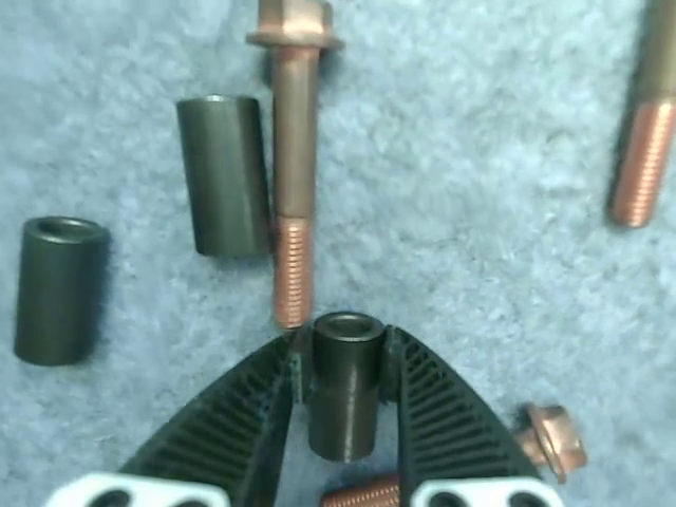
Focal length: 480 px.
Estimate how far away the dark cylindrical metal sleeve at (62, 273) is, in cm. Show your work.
True size ≈ 3.6 cm
Endpoints: (54, 365), (68, 217)
Apparent size = √((68 − 54)² + (365 − 217)²) = 149 px
Depth = focal length × true size / apparent size = 480 × 3.6 / 149 = 11.6 cm
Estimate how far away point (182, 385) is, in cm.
13.3
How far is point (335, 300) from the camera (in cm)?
12.4
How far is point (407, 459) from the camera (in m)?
0.08
